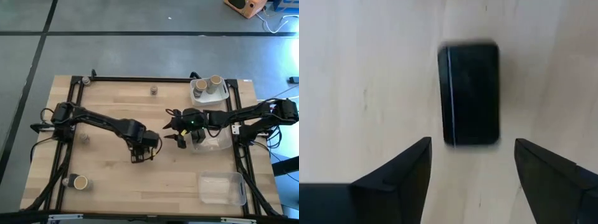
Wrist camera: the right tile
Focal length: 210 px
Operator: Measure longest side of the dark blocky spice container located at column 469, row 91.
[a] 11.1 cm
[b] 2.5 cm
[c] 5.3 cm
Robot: c
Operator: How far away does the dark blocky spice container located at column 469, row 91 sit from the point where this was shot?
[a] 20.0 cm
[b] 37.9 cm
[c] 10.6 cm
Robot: c
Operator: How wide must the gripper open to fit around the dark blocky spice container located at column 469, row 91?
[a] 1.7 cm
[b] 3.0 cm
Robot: b
